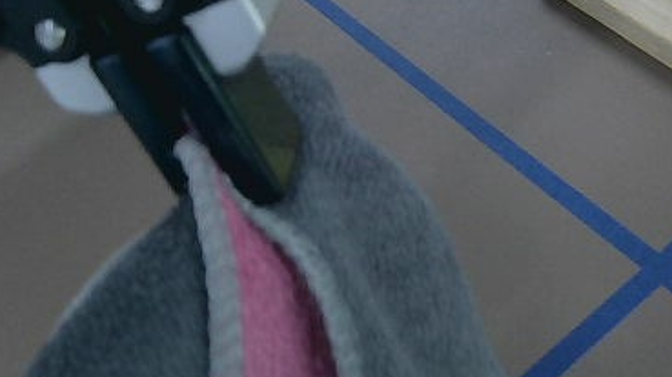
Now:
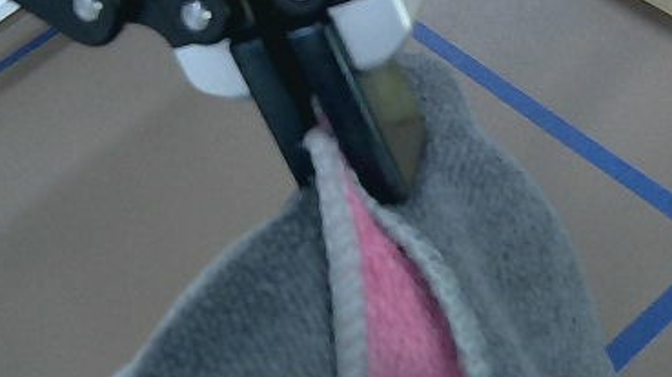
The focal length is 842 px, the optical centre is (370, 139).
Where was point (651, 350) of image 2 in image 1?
[575, 371]
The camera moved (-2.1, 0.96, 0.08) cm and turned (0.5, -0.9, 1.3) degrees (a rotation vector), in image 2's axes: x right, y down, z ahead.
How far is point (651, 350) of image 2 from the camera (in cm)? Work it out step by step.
Match in image 1: (575, 371)
Lens distortion: small
Without the rotation = (575, 371) rotated by (-0.5, 0.9, -1.3) degrees = (595, 375)
Shift in x = 595 - 651 = -56 px
Pixels from centre = 595 - 370 = 225 px
Depth = (focal length * move right - pixels from centre * move ahead) / shift = (842 * (-2.1) - 225 * 0.08) / (-56) = (-1768.2 - 18) / (-56) = -1786.2 / (-56) = 31.9 cm
